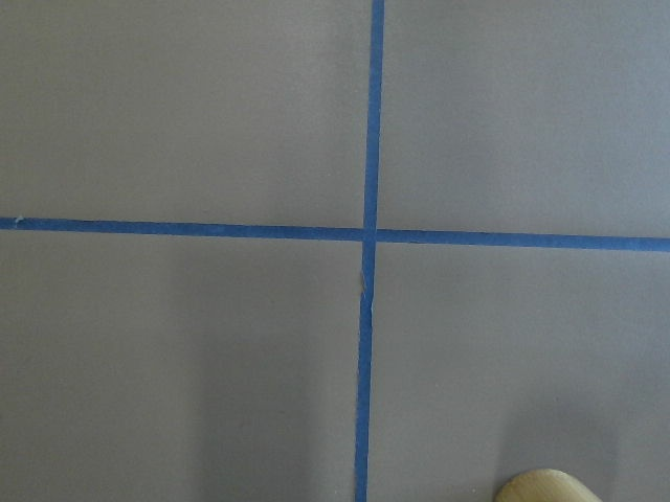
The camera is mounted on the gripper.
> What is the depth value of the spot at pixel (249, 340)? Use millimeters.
~378 mm
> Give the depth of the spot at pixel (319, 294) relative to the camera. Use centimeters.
~37.8 cm
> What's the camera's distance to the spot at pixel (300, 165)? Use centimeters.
~38.6 cm
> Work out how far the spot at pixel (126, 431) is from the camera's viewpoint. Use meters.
~0.377 m
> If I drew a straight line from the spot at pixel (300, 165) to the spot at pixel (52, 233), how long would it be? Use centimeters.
~20.8 cm
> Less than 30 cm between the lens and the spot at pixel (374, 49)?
no
